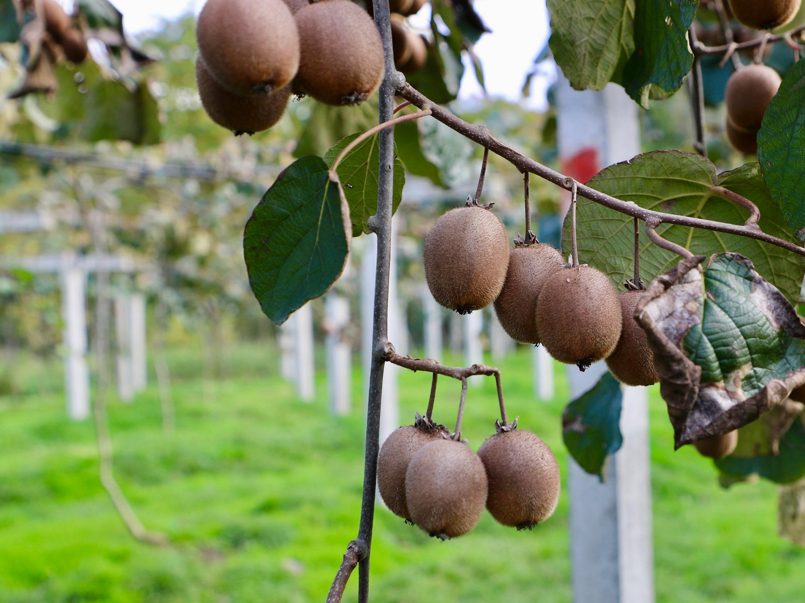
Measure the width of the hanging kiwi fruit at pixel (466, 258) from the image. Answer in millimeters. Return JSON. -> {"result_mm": 48}
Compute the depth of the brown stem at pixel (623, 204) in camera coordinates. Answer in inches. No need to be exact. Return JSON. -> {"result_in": 25}
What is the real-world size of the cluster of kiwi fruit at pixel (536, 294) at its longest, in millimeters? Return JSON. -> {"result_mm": 155}
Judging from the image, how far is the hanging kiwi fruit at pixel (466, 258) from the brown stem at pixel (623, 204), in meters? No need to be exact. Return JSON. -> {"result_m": 0.10}
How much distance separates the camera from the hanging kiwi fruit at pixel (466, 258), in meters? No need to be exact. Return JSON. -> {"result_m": 0.66}
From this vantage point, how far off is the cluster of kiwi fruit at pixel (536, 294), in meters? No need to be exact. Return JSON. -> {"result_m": 0.69}
